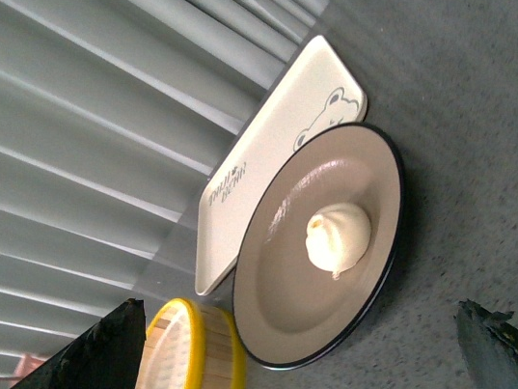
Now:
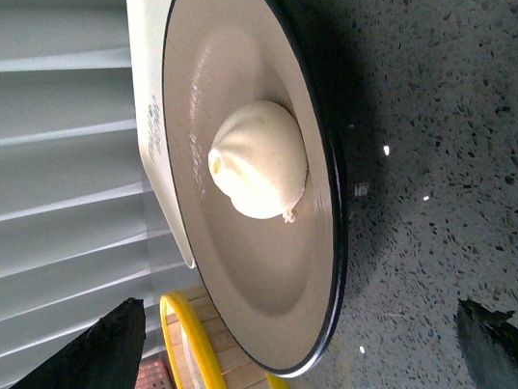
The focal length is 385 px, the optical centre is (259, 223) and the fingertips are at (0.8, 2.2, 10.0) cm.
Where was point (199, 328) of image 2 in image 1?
[202, 332]
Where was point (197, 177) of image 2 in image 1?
[270, 228]
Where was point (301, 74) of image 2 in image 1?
[399, 202]
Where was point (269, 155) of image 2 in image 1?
[352, 234]
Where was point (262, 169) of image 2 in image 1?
[344, 239]
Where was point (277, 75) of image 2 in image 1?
[373, 198]
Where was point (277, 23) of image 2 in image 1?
[396, 174]
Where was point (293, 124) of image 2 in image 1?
[369, 226]
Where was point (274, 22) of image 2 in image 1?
[394, 173]
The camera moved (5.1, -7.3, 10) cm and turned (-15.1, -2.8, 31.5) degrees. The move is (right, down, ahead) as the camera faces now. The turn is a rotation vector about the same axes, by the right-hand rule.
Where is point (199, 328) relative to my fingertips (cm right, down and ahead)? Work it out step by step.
Same point in image 1: (202, 332)
Lens distortion: small
Corrected for the turn = (202, 332) rotated by (15.1, 2.8, -31.5) degrees = (258, 240)
Shift in y = 240 - 328 = -88 px
Pixels from centre = 240 - 223 = 17 px
Depth = (focal length × move down - pixels from centre × move ahead) / shift = (385 × (-7.3) - 17 × 10) / (-88) = (-2810.5 - 170) / (-88) = -2980.5 / (-88) = 33.9 cm
Right of the camera = (x - centre x) × depth / focal length = (199 - 259) × 33.9 / 385 = -5.3 cm
Down from the camera = (y - centre y) × depth / focal length = (328 - 223) × 33.9 / 385 = 9.2 cm
From the fingertips = (right, down, depth) - fingertips = (-5.3, 9.2, 33.9) - (0.8, 2.2, 10.0) = (-6.1, 7.0, 23.9) cm
Between the fingers? no
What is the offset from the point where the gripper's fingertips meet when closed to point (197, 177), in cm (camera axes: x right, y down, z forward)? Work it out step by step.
Same point in image 1: (270, 228)
Lens distortion: small
Corrected for the turn = (270, 228) rotated by (15.1, 2.8, -31.5) degrees = (262, 118)
Shift in x = 262 - 197 = 65 px
Pixels from centre = 262 - 259 = 3 px
Depth = (focal length × move right - pixels from centre × move ahead) / shift = (385 × 5.1 - 3 × 10) / 65 = (1963.5 - 30) / 65 = 1933.5 / 65 = 29.7 cm
Right of the camera = (x - centre x) × depth / focal length = (197 - 259) × 29.7 / 385 = -4.8 cm
Down from the camera = (y - centre y) × depth / focal length = (177 - 223) × 29.7 / 385 = -3.5 cm
From the fingertips = (right, down, depth) - fingertips = (-4.8, -3.5, 29.7) - (0.8, 2.2, 10.0) = (-5.6, -5.7, 19.7) cm
Between the fingers? no
